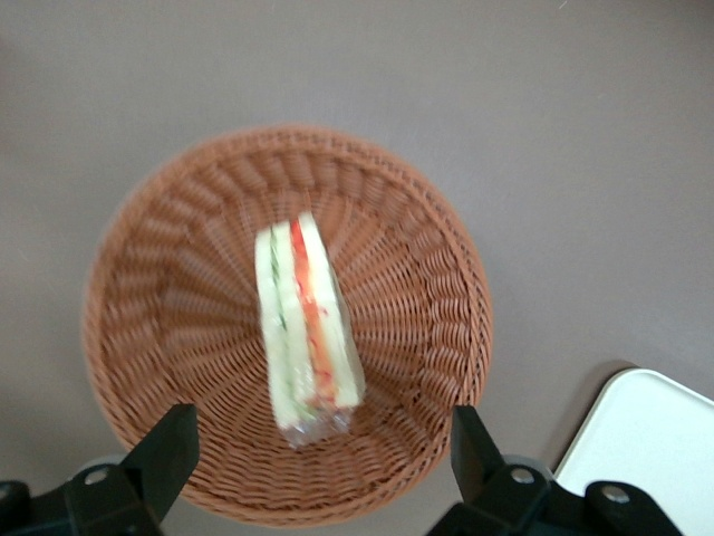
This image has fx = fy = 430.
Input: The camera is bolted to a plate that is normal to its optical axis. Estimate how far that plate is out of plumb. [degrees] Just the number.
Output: 86
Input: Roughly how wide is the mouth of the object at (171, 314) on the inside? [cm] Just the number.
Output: 27.6
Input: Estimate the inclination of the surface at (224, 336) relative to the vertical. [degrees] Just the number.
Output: 89
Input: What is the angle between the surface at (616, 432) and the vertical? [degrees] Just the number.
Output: 90
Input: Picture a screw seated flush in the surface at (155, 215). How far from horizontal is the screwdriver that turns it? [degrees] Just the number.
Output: 34
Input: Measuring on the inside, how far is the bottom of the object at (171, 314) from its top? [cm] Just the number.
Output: 4.7
